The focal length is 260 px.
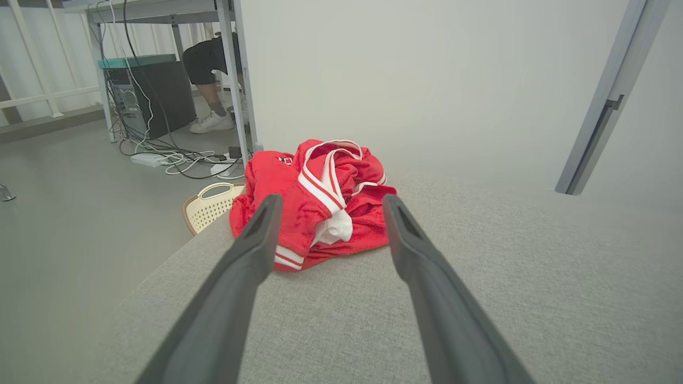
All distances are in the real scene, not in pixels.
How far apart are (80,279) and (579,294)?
1.250 metres

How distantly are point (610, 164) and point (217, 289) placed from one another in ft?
2.954

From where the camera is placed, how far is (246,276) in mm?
71

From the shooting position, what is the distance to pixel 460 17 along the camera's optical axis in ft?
2.007

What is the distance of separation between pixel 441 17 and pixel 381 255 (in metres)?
0.623

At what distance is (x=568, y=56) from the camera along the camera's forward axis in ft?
1.851

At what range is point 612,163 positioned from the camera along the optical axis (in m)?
0.618

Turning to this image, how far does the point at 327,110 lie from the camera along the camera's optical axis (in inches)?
33.48

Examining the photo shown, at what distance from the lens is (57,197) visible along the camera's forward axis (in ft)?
4.088

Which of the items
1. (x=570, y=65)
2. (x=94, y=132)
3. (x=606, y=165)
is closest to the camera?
(x=570, y=65)

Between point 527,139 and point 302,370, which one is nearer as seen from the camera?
point 302,370

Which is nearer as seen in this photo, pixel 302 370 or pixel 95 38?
pixel 302 370

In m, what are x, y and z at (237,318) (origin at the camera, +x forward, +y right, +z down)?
(0.064, -0.025, 0.033)

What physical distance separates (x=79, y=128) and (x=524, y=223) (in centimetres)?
302.9

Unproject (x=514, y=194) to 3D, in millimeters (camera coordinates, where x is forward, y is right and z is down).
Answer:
(420, 285, 15)

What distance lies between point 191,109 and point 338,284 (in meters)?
2.110

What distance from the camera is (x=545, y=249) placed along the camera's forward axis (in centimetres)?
29.8

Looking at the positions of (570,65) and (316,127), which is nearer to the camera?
(570,65)

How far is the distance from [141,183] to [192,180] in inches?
10.75

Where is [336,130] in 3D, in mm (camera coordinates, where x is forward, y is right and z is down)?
(867, -11, -181)

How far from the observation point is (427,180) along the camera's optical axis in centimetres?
46.6

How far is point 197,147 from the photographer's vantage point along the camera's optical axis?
65.23 inches

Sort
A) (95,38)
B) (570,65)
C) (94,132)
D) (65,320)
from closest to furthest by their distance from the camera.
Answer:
(570,65)
(65,320)
(95,38)
(94,132)
